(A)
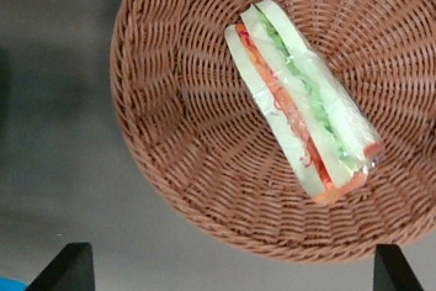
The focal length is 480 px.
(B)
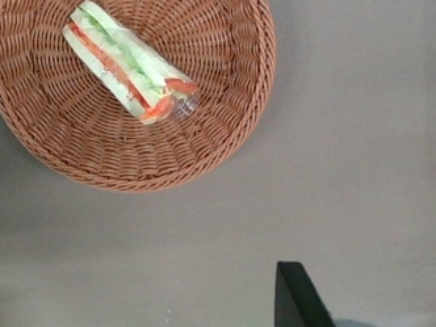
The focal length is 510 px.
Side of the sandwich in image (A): right.
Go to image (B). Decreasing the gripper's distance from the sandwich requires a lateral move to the left.
